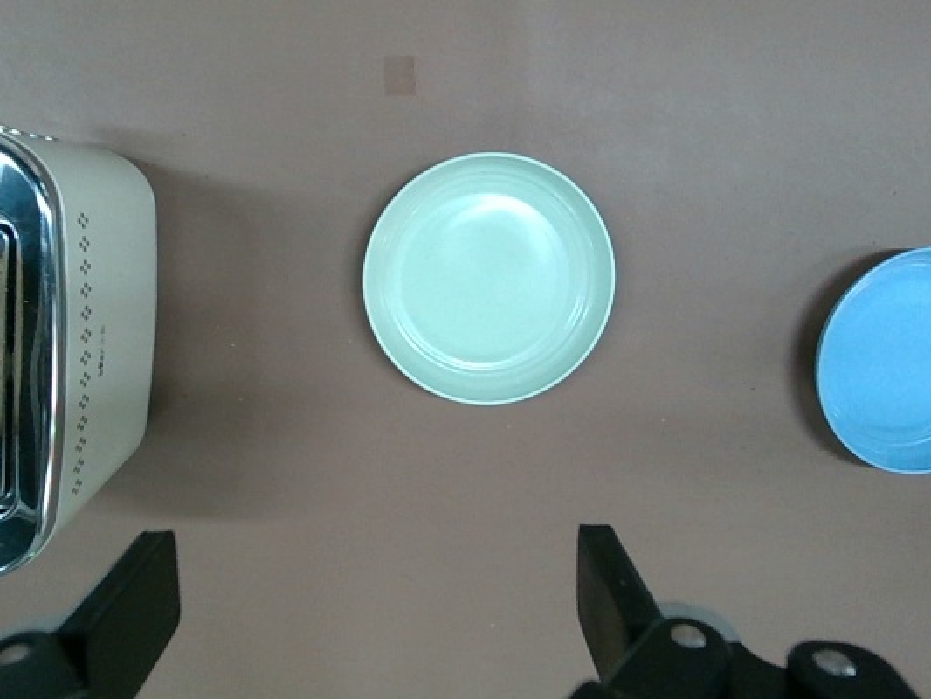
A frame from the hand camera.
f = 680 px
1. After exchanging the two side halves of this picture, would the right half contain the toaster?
yes
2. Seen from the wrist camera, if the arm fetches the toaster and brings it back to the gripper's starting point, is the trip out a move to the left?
yes
